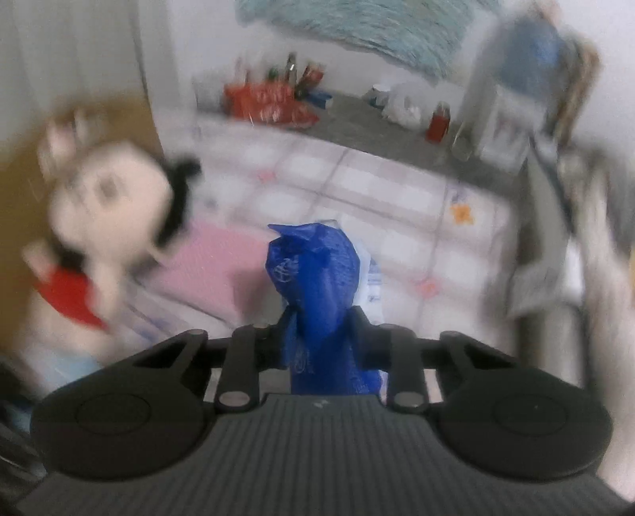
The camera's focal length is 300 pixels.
(1) Is the blue soft pack at column 317, row 286 or is pixel column 318, row 193 the farther one from the camera?
Solution: Pixel column 318, row 193
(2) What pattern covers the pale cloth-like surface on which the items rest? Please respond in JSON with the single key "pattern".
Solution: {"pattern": "checked"}
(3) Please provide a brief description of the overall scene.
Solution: The scene is a somewhat blurry, cluttered indoor space viewed from above a black two-jawed gripper, which has a blue plastic package between its jaws. A plush doll with a red garment and a pink item lie to the left on or beside a pale patterned surface. Along the far wall are a red bag, several small containers and a large translucent blue bottle.
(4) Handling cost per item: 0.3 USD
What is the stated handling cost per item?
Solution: 0.3 USD
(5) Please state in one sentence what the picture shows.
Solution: The picture shows a black gripper holding a crumpled blue plastic package above a pale patterned surface, with a plush doll to the left and assorted items in the background.
(6) Does the gap between the lens and pixel column 250, row 76 exceed 95cm?
Solution: Yes
(7) How far into the scene is pixel column 284, row 91, counting from the camera?
Solution: 137.7cm
(8) Find out if pixel column 236, row 344 is farther than 12cm from the camera
Solution: No
